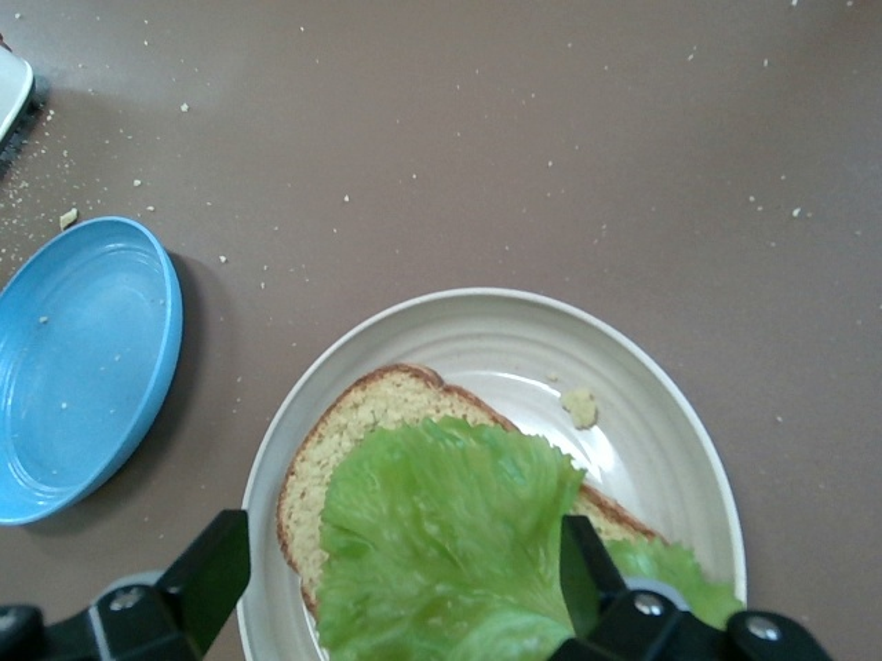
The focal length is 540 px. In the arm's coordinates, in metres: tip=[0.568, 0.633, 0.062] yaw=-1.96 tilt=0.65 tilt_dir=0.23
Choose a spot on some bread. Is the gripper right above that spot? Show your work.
Bread: pixel (396, 395)
Going straight down, the gripper lands at: (447, 530)
Gap right in the picture ~ -0.030 m
Gap up in the picture ~ 0.057 m
Picture right, in the arm's axes = (cos(yaw), sin(yaw)) = (cos(-1.96), sin(-1.96)) = (-0.379, -0.925)
Picture up, in the arm's axes = (-sin(yaw), cos(yaw)) = (0.925, -0.379)
Move = gap right * picture right + gap up * picture up = -0.030 * (-0.379, -0.925) + 0.057 * (0.925, -0.379) = (0.064, 0.006) m
New position = tip + move = (0.568, 0.633) + (0.064, 0.006) = (0.632, 0.639) m
Distance to move = sqrt(0.064**2 + 0.006**2) = 0.064 m
Lined up (within 0.02 m)? 0.064 >= 0.02, so no
